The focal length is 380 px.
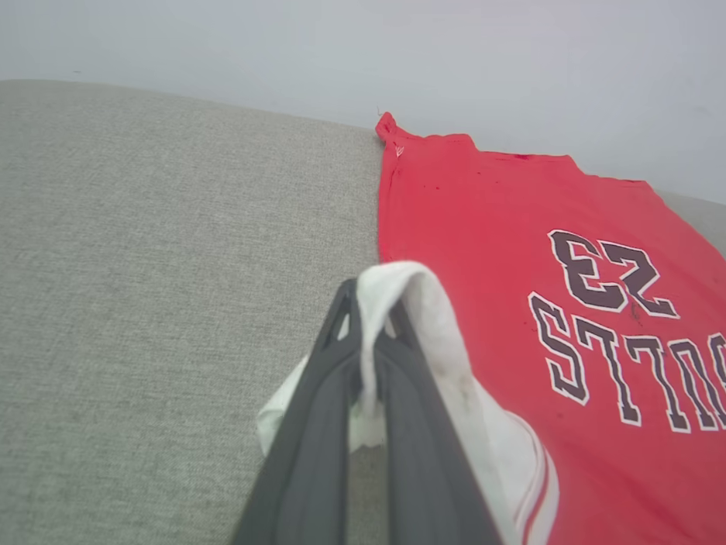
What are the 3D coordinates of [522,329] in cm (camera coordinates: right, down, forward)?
(9.8, 3.5, 22.9)

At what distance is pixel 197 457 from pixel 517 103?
0.577 metres

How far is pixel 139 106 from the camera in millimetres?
351

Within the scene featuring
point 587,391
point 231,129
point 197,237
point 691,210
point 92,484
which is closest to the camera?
point 92,484

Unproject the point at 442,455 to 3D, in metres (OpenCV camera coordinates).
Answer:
(0.012, 0.029, 0.059)

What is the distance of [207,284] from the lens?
0.704 feet

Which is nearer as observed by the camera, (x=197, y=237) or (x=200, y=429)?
(x=200, y=429)

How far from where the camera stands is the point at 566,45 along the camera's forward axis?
479mm

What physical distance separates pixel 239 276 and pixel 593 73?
1.843 feet

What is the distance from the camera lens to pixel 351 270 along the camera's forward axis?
0.240 m

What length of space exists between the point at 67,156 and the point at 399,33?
39.8 centimetres

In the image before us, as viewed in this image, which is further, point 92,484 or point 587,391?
point 587,391

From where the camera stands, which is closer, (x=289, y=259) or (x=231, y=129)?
(x=289, y=259)

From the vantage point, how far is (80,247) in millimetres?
218

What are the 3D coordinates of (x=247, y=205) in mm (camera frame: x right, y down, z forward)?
(-81, -47, 266)

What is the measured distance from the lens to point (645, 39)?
0.470 m

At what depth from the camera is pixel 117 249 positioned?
22.1 cm

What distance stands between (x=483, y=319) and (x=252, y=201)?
0.574ft

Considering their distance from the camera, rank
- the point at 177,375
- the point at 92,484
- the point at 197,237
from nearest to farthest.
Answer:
the point at 92,484, the point at 177,375, the point at 197,237

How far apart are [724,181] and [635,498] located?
735 millimetres

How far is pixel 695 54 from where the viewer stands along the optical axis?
47.9cm

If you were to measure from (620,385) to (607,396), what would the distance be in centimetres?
1.4

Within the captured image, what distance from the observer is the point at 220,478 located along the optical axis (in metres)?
0.157
